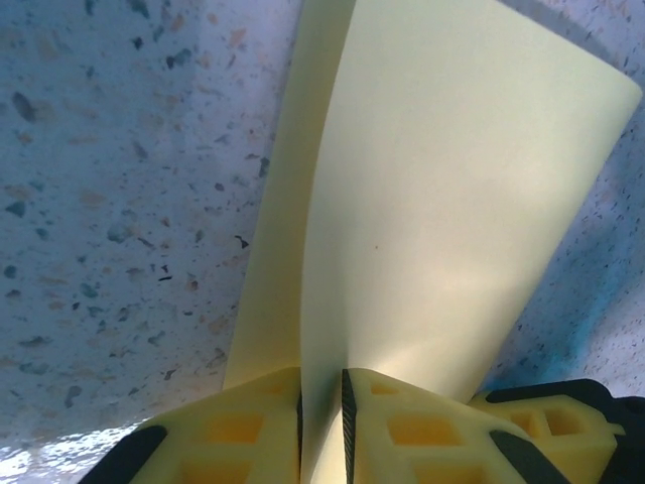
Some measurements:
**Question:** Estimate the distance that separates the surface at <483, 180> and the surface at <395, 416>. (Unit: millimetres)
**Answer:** ~63 mm.

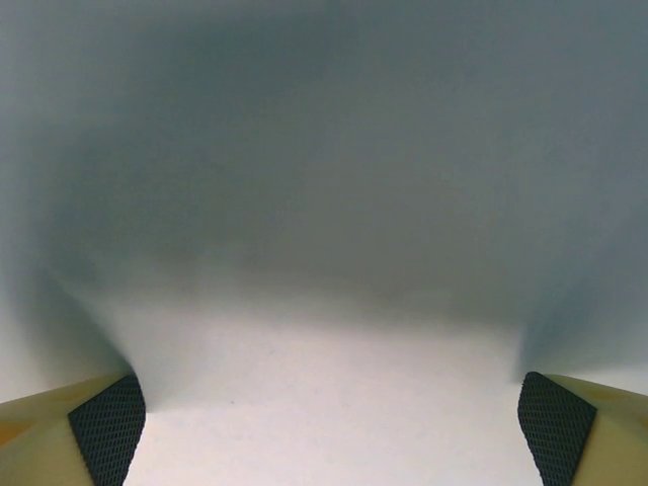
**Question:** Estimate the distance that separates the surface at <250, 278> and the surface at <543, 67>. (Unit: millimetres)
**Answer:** ~65 mm.

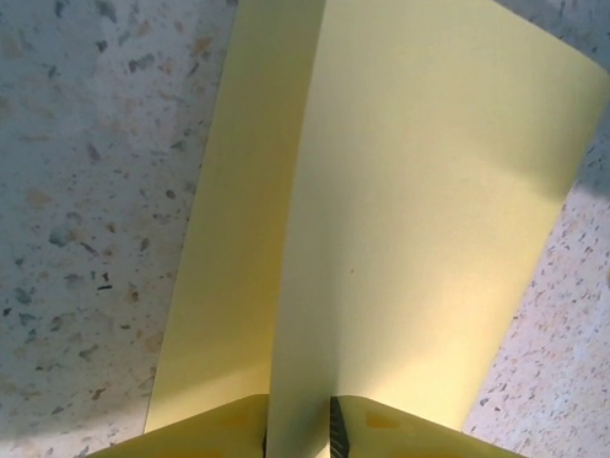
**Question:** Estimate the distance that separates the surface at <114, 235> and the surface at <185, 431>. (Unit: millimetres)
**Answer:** ~34 mm.

